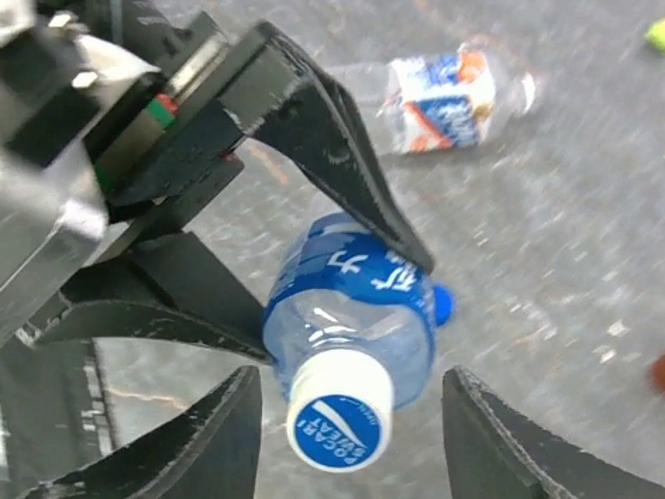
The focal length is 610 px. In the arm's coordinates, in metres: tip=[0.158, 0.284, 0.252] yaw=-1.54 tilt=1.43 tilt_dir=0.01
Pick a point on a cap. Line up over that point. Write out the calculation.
Cap: pixel (341, 388)
Spot straight below the gripper: (346, 407)
Error right in the picture ≈ -0.001 m
Error up in the picture ≈ 0.006 m
Picture right, in the arm's axes = (cos(yaw), sin(yaw)) = (cos(-1.54), sin(-1.54)) = (0.031, -1.000)
Picture up, in the arm's axes = (-sin(yaw), cos(yaw)) = (1.000, 0.031)
Move = error right × picture right + error up × picture up = -0.001 × (0.031, -1.000) + 0.006 × (1.000, 0.031) = (0.006, 0.001) m
Goal = tip + move = (0.158, 0.284) + (0.006, 0.001) = (0.164, 0.285) m
Length of the move = √(0.006² + 0.001²) = 0.006 m
Lined up before the move (within 0.02 m)? 0.006 < 0.02, so yes
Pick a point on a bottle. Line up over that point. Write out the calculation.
Bottle: pixel (441, 102)
Spot straight below the gripper: (346, 407)
Error right in the picture ≈ 0.081 m
Error up in the picture ≈ 0.309 m
Picture right, in the arm's axes = (cos(yaw), sin(yaw)) = (cos(-1.54), sin(-1.54)) = (0.031, -1.000)
Picture up, in the arm's axes = (-sin(yaw), cos(yaw)) = (1.000, 0.031)
Move = error right × picture right + error up × picture up = 0.081 × (0.031, -1.000) + 0.309 × (1.000, 0.031) = (0.312, -0.071) m
Goal = tip + move = (0.158, 0.284) + (0.312, -0.071) = (0.470, 0.213) m
Length of the move = √(0.312² + (-0.071)²) = 0.320 m
Lined up before the move (within 0.02 m)? 0.320 ≥ 0.02, so no
